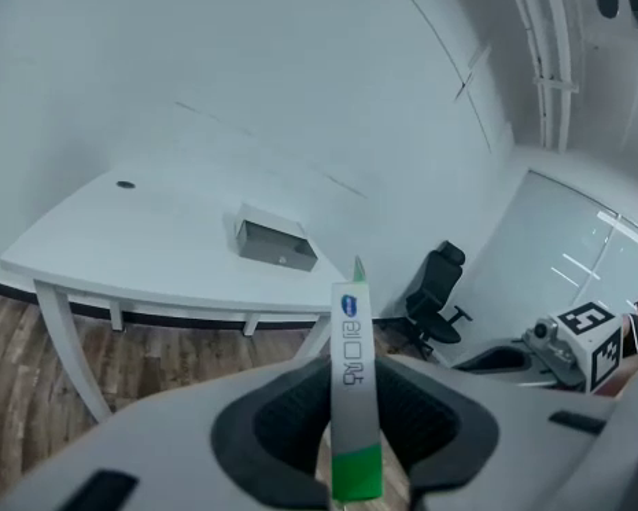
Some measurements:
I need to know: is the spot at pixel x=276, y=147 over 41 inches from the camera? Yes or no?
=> No
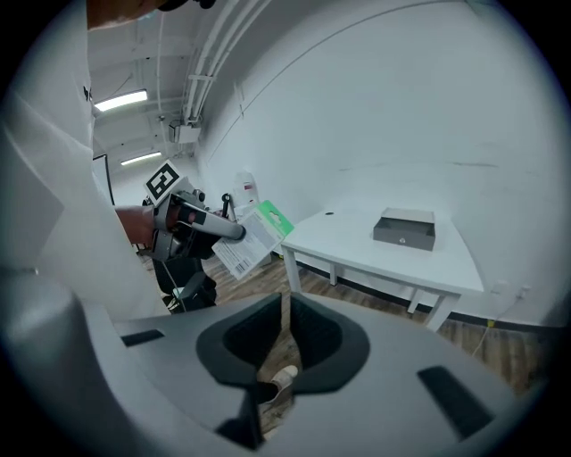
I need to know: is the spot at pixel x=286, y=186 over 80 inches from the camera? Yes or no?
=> No
